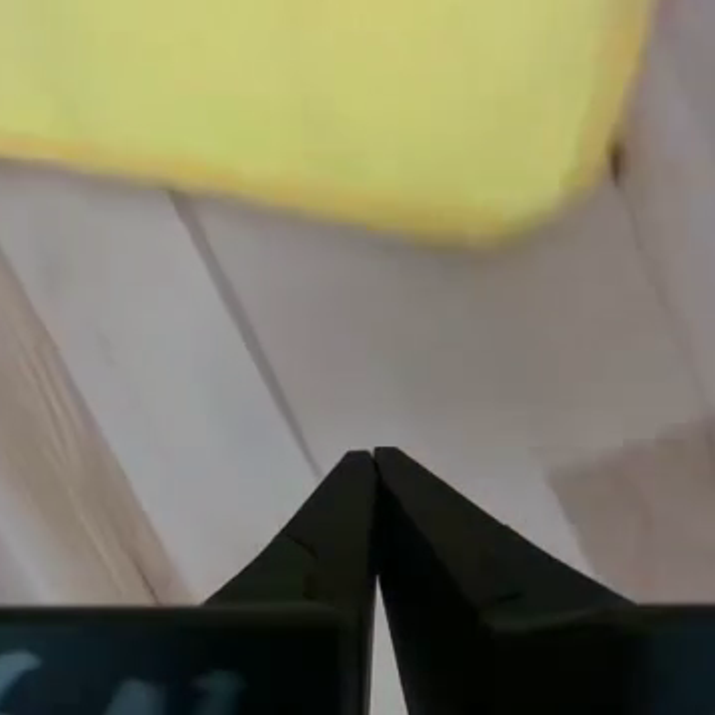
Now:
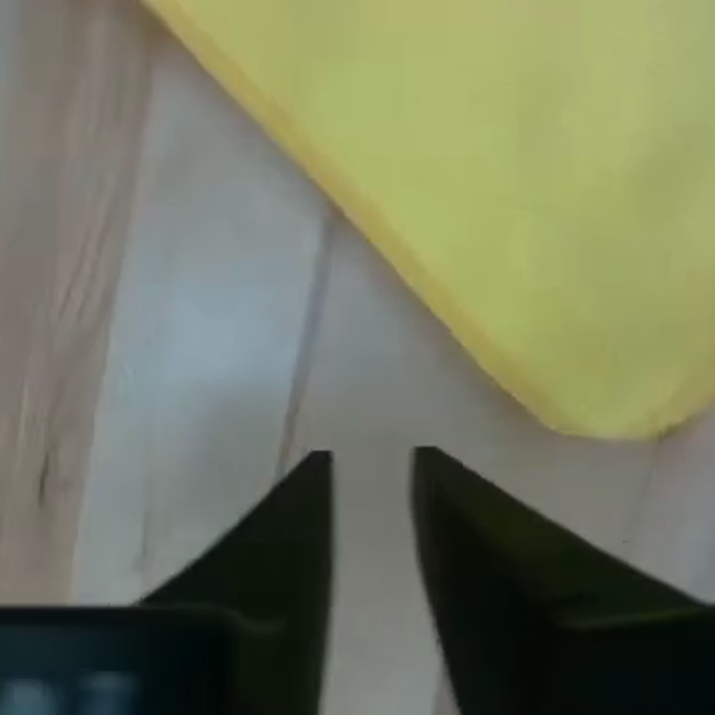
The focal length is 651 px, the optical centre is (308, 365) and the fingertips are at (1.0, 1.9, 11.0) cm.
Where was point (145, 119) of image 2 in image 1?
out of view
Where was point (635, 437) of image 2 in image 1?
[584, 186]
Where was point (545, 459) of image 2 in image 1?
[518, 288]
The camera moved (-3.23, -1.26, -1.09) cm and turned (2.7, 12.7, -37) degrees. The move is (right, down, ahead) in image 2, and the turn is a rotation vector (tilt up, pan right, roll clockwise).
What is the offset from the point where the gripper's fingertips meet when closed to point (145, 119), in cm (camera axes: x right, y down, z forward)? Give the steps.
Same point in image 1: out of view, so can't triangulate
Estimated depth ≈ 14.0 cm
Right of the camera = (x - centre x) · depth / focal length = (145 - 308) · 14.0 / 651 = -3.5 cm
Down from the camera = (y - centre y) · depth / focal length = (119 - 365) · 14.0 / 651 = -5.3 cm
From the fingertips = (right, down, depth) - fingertips = (-3.5, -5.3, 14.0) - (1.0, 1.9, 11.0) = (-4.5, -7.2, 3.0) cm
Between the fingers? no
